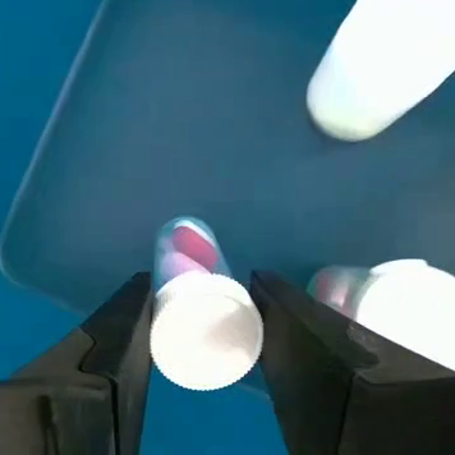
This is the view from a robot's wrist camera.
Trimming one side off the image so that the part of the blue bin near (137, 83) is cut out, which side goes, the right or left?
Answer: left
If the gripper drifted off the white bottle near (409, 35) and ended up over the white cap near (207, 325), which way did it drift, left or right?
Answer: left
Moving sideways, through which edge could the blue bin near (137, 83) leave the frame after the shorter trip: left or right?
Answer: left
